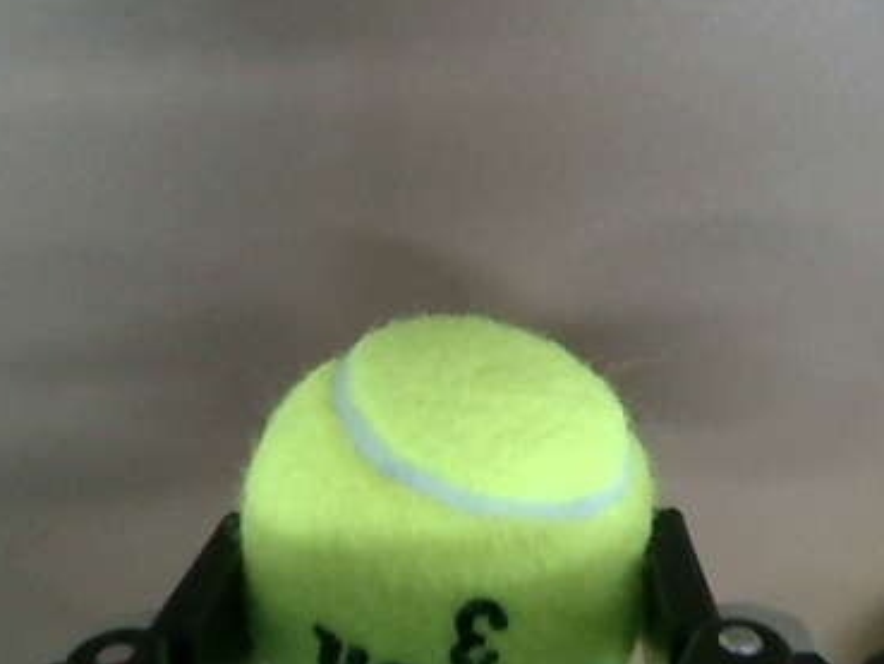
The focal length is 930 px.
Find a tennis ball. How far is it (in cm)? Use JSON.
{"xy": [446, 495], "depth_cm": 12.5}
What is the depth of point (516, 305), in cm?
21.5
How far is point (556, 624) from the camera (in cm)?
12.6
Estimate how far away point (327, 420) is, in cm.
13.4
